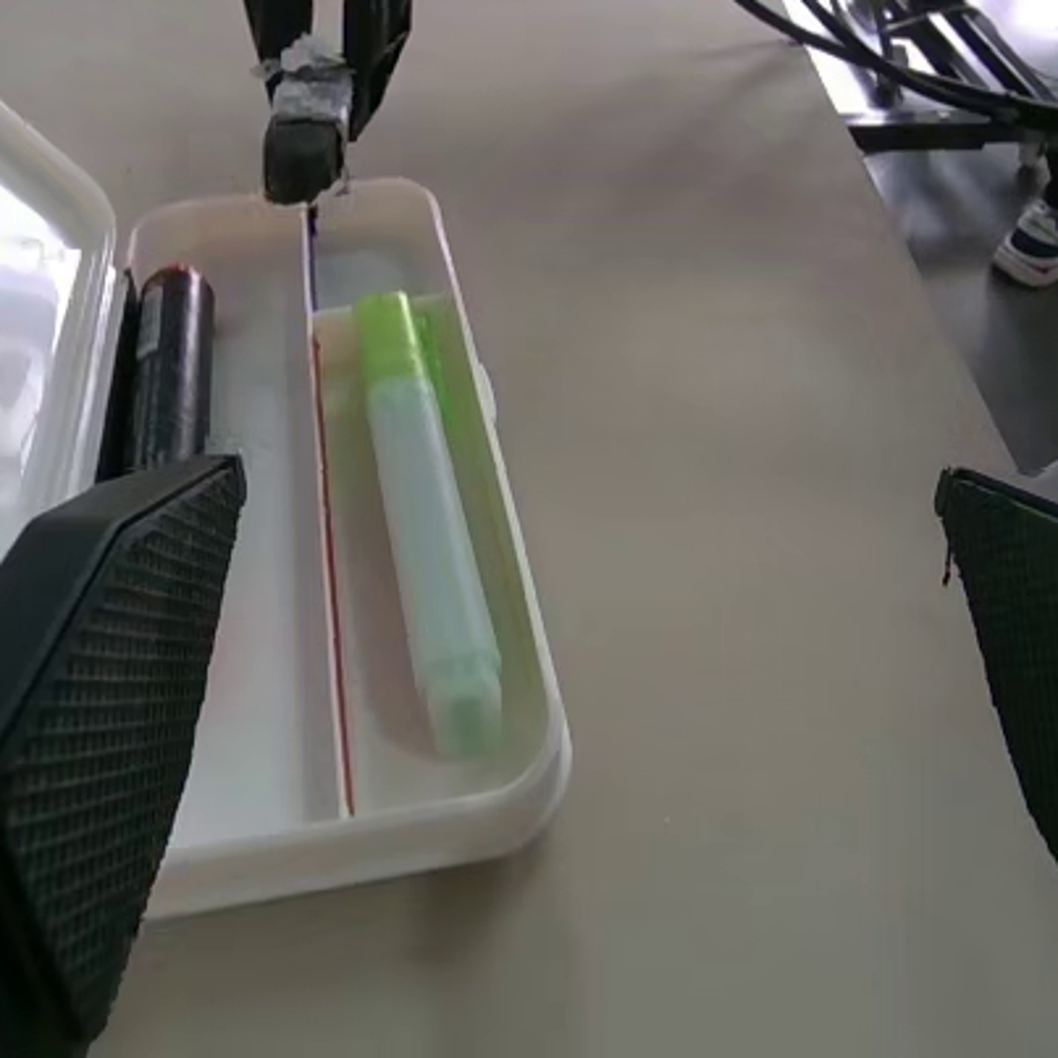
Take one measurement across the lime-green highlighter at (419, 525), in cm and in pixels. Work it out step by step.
True size ≈ 1.7 cm
Opposite edges: (389, 532), (463, 517)
Size in the image = √((463 − 389)² + (532 − 517)²) = 76 px
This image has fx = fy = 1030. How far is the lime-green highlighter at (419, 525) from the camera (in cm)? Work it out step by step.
Depth = focal length × true size / size in the image = 1030 × 1.7 / 76 = 23.0 cm
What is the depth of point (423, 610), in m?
0.21
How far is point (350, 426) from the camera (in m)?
0.26
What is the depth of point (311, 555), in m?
0.23
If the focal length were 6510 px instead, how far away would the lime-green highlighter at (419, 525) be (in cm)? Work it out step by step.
Depth = focal length × true size / size in the image = 6510 × 1.7 / 76 = 145.6 cm
